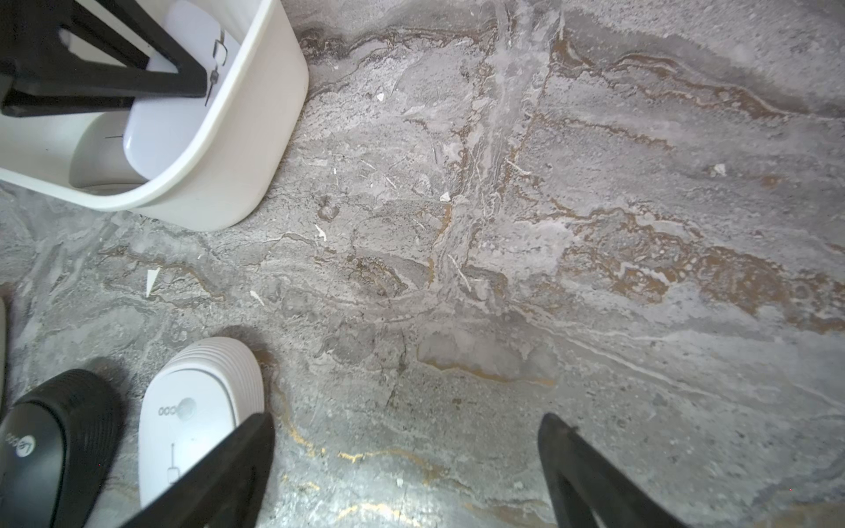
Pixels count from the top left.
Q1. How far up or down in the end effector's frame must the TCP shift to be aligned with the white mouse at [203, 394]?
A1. down: 3.2 centimeters

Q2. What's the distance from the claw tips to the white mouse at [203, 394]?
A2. roughly 11.1 centimeters

